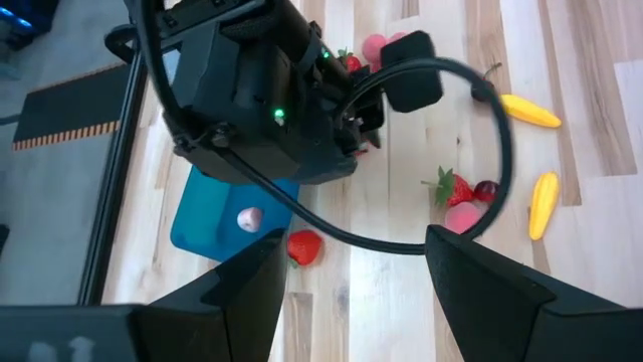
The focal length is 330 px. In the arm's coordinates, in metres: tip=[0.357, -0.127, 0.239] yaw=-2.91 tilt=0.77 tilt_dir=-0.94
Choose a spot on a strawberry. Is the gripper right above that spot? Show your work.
Strawberry: pixel (304, 240)
Where the gripper would land: (421, 281)
Gap right in the picture ~ -0.120 m
Gap up in the picture ~ 0.045 m
Picture right, in the arm's axes = (cos(yaw), sin(yaw)) = (cos(-2.91), sin(-2.91)) = (-0.973, -0.230)
Picture up, in the arm's axes = (-sin(yaw), cos(yaw)) = (0.230, -0.973)
Move = gap right * picture right + gap up * picture up = -0.120 * (-0.973, -0.230) + 0.045 * (0.230, -0.973) = (0.127, -0.016) m
New position = tip + move = (0.357, -0.127) + (0.127, -0.016) = (0.484, -0.143) m
Length of the move = sqrt(0.127**2 + (-0.016)**2) = 0.128 m
Lined up (within 0.02 m)? 0.128 >= 0.02, so no
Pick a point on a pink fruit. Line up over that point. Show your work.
Pink fruit: pixel (463, 215)
Where the gripper would land: (421, 281)
Gap right in the picture ~ 0.047 m
Gap up in the picture ~ 0.058 m
Picture right, in the arm's axes = (cos(yaw), sin(yaw)) = (cos(-2.91), sin(-2.91)) = (-0.973, -0.230)
Picture up, in the arm's axes = (-sin(yaw), cos(yaw)) = (0.230, -0.973)
Move = gap right * picture right + gap up * picture up = 0.047 * (-0.973, -0.230) + 0.058 * (0.230, -0.973) = (-0.032, -0.067) m
New position = tip + move = (0.357, -0.127) + (-0.032, -0.067) = (0.325, -0.194) m
Length of the move = sqrt((-0.032)**2 + (-0.067)**2) = 0.074 m
Already lined up (within 0.02 m)? 0.074 >= 0.02, so no
